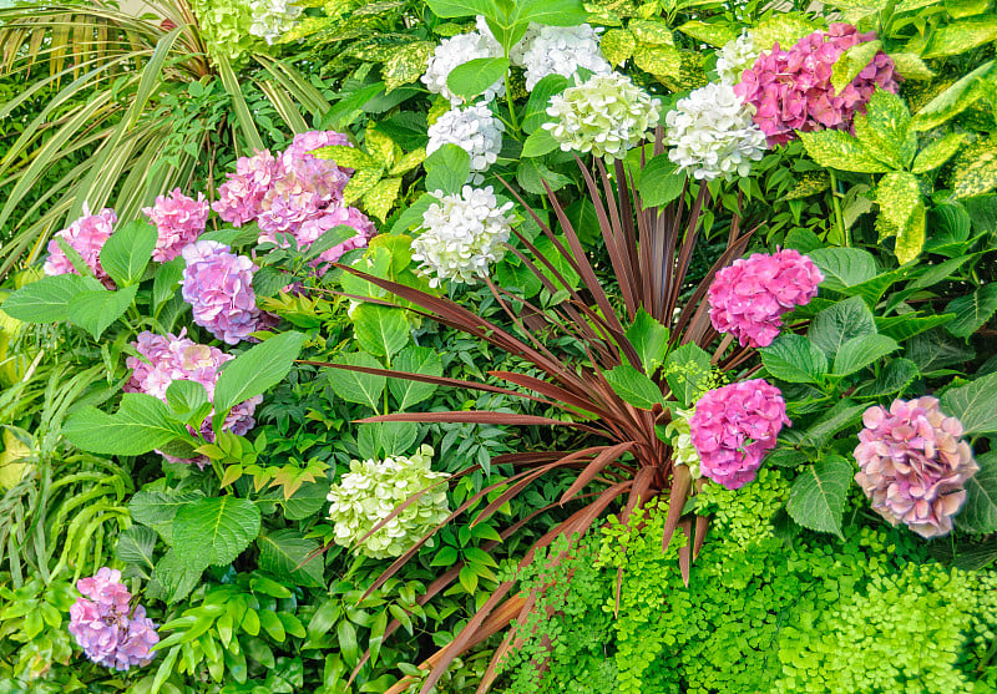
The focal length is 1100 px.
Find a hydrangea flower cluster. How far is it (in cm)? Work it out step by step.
Position in the image: (810, 85)
Edge pixels: (747, 102), (890, 59)
Apparent span = sqrt((890 - 747)**2 + (102 - 59)**2) = 149 px
Actual span ~ 18.0 cm
Distance from the camera = focal length * actual span / apparent span = 1100 * 18.0 / 149 = 132.9 cm
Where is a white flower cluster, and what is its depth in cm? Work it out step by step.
Position in the image: (383, 499)
Edge pixels: (335, 527), (449, 475)
Apparent span = sqrt((449 - 335)**2 + (527 - 475)**2) = 125 px
Actual span ~ 14.5 cm
Distance from the camera = focal length * actual span / apparent span = 1100 * 14.5 / 125 = 127.6 cm
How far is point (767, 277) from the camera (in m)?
1.16
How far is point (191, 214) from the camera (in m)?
1.60
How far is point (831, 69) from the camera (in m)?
1.29
